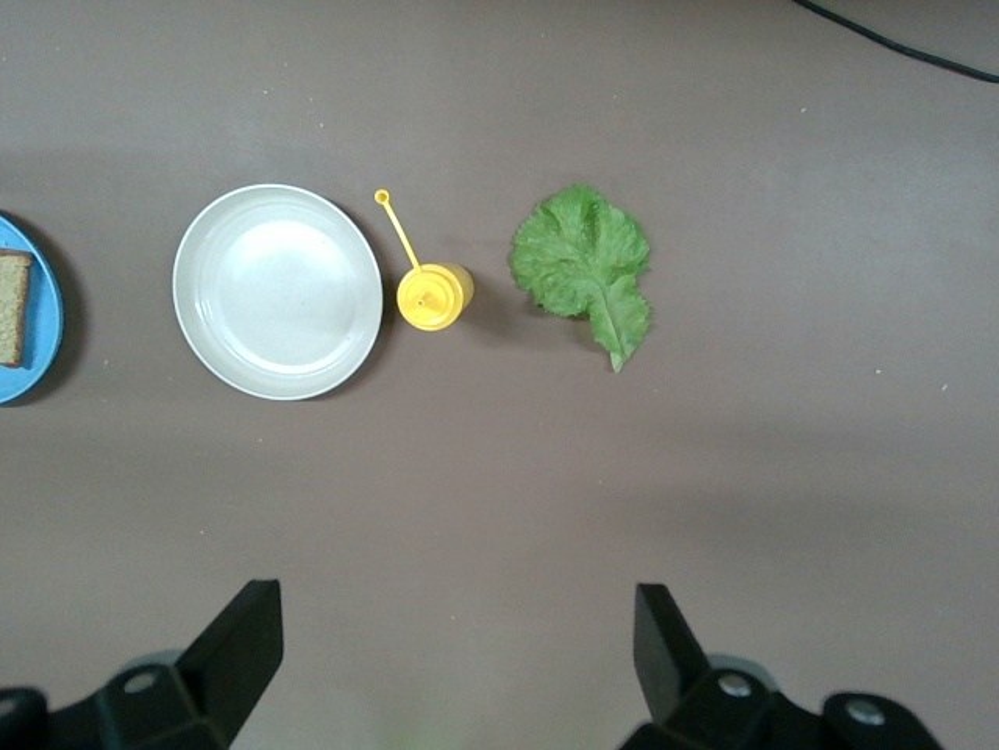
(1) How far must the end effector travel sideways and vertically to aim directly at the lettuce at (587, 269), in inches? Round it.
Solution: 4 right, then 4 up
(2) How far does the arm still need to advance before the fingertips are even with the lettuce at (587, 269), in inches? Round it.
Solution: 16
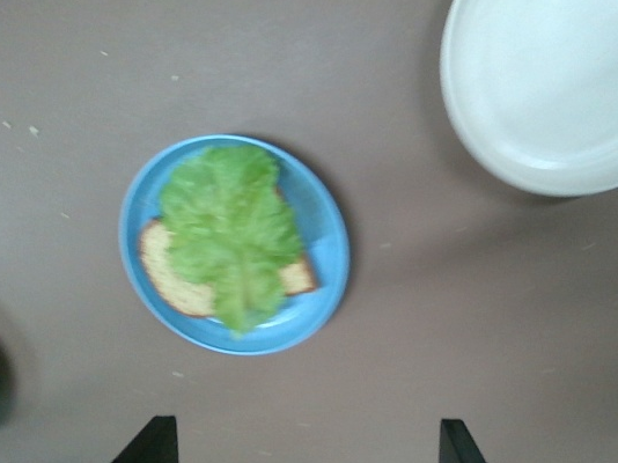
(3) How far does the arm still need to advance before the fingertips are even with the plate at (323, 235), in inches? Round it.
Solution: 9
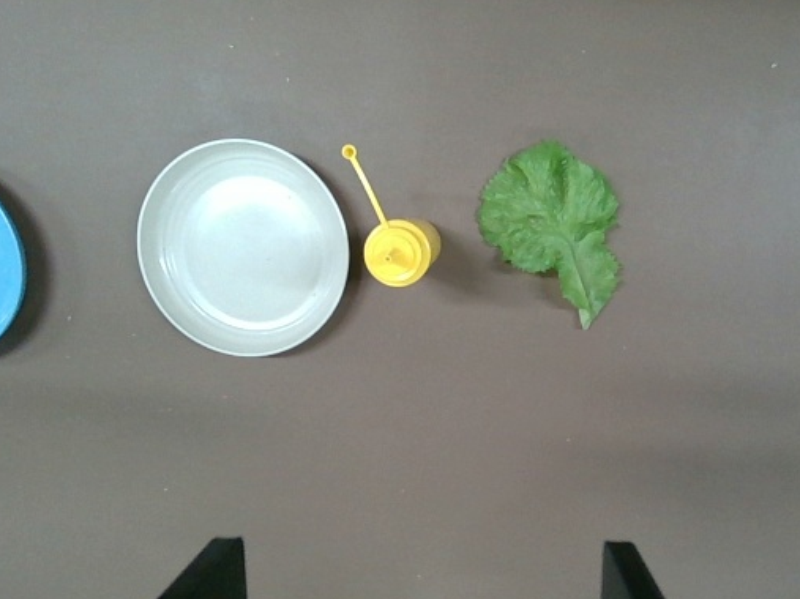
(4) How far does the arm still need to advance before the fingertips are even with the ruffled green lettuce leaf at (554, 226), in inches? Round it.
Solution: 16
